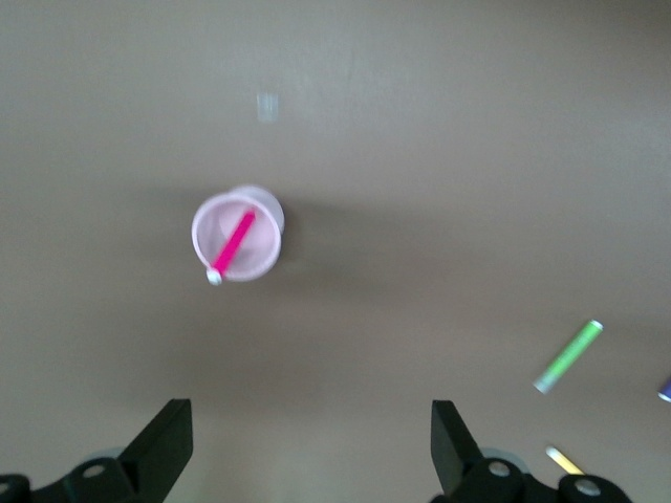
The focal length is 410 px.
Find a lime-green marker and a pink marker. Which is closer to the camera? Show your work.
Lime-green marker: pixel (592, 329), depth ~ 57.9 cm
Pink marker: pixel (217, 269), depth ~ 42.0 cm
Comparison: 42.0 < 57.9
Answer: pink marker
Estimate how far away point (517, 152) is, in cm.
50.8
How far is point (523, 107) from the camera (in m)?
0.493
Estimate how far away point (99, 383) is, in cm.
57.5
